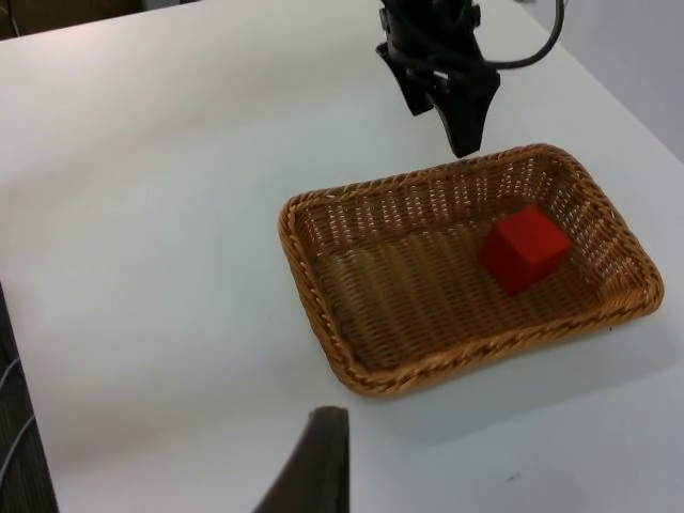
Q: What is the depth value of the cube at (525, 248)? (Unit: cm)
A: 54.7 cm
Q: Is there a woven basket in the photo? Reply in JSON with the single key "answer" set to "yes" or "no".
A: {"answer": "yes"}
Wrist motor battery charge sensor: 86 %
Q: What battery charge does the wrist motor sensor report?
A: 86 %
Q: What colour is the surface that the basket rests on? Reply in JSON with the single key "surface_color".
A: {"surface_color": "white"}
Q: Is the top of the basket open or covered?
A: The top of the basket is open.
